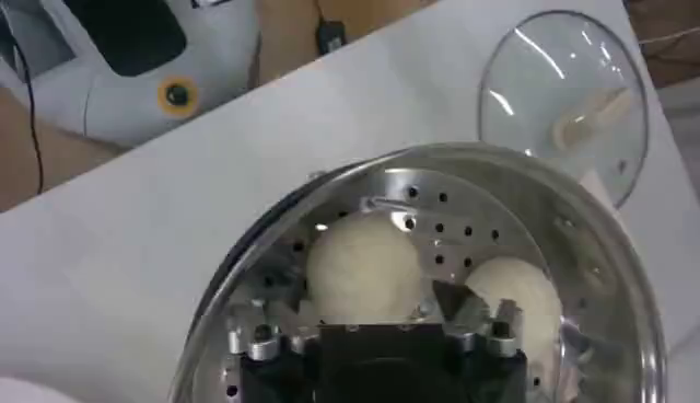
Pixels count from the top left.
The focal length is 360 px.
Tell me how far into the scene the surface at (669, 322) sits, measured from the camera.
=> 53.8 cm
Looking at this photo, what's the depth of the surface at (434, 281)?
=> 19.3 cm
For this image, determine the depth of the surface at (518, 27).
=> 47.0 cm
